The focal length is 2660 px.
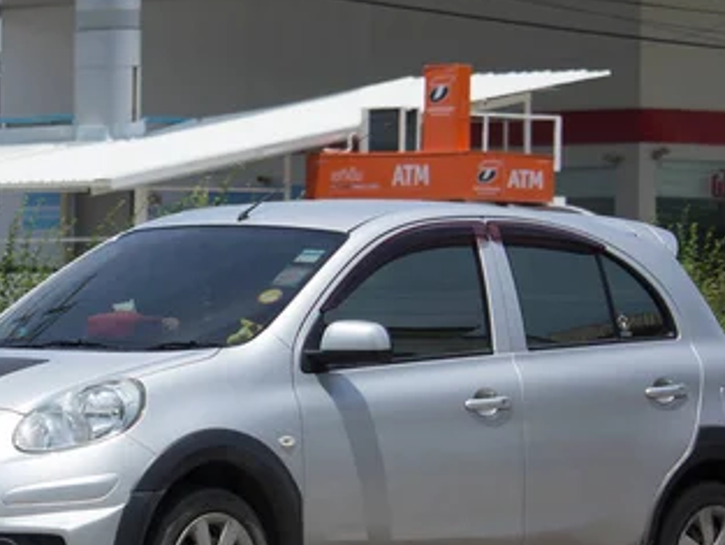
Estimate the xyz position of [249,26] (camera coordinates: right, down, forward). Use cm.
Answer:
(-221, -478, 5180)

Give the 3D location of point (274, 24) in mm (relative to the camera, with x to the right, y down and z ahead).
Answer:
(-1694, -4765, 51195)

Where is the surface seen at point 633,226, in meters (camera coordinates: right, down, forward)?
(1.15, -0.20, 11.32)

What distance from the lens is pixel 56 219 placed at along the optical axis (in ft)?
118

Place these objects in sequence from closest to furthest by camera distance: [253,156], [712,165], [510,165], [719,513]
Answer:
[719,513] → [510,165] → [253,156] → [712,165]

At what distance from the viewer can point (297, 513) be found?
9472 millimetres

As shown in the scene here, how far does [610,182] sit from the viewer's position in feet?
158

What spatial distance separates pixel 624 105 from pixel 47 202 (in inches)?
560

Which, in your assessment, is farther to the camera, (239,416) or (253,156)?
(253,156)

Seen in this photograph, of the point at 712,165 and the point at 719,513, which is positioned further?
the point at 712,165

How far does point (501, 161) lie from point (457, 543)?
44.8ft

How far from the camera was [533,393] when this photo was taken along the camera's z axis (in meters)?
10.2

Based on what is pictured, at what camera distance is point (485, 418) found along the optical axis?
10.1 metres

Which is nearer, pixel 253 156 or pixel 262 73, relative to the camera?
pixel 253 156

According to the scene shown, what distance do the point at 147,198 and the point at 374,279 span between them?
21317mm

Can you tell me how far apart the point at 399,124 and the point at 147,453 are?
1849cm

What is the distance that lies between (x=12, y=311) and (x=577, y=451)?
2270mm

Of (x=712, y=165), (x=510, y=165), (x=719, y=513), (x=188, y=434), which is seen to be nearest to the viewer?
(x=188, y=434)

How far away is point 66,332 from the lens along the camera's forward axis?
32.6 feet

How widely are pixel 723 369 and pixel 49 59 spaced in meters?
46.0

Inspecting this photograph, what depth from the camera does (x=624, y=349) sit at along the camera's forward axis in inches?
421

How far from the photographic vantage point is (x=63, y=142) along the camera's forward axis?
36.7 m

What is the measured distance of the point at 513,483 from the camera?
10.1 m
